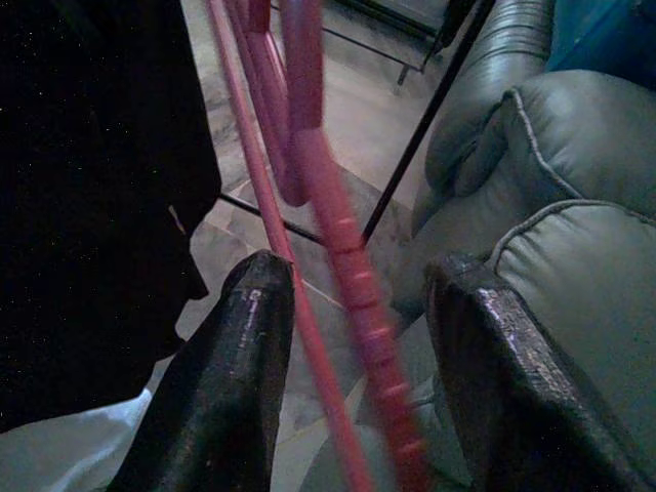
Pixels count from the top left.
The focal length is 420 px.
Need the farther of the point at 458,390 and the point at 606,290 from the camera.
The point at 606,290, I'd say.
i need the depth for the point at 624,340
Roughly 26.0 cm from the viewpoint.
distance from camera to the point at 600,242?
29.7 cm.
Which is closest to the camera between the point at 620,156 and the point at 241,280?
The point at 241,280, by the look of it.
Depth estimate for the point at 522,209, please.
Roughly 37.6 cm.
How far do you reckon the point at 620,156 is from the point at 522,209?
Best guess: 8.3 cm.
